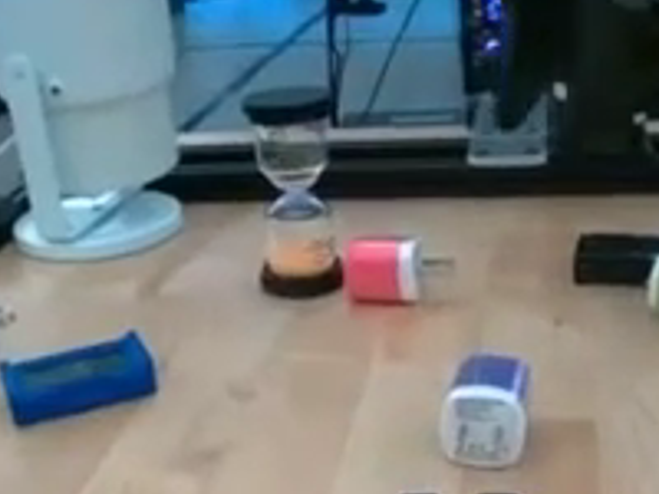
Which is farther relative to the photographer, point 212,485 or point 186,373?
point 186,373

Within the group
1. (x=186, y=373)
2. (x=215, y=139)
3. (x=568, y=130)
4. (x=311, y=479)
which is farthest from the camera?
(x=215, y=139)

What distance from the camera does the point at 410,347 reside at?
480mm

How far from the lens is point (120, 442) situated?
42.3 centimetres

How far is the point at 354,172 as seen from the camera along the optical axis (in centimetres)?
68.8

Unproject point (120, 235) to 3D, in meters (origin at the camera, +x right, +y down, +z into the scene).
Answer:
(-0.122, -0.006, 0.629)

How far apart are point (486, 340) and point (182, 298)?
0.164 meters

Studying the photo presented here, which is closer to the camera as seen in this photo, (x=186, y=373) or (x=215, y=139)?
(x=186, y=373)

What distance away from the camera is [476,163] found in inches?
26.75

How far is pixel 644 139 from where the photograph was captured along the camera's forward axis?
2.198ft

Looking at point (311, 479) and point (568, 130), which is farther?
point (568, 130)

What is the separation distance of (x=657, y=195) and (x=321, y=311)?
0.243 meters

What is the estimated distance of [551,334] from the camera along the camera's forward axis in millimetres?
483

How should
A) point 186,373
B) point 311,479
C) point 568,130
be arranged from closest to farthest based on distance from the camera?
point 311,479
point 186,373
point 568,130

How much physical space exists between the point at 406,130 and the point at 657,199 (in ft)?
0.646

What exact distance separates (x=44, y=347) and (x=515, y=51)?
27.1cm

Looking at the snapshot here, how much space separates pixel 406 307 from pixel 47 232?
0.230 m

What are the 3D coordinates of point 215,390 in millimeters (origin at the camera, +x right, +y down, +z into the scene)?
(-49, 62, 457)

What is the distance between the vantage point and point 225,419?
43.4cm

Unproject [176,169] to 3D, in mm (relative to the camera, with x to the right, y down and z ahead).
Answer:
(-101, -50, 717)

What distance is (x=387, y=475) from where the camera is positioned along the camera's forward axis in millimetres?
384

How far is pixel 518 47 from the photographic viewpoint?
535 millimetres

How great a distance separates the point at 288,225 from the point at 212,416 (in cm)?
14.6
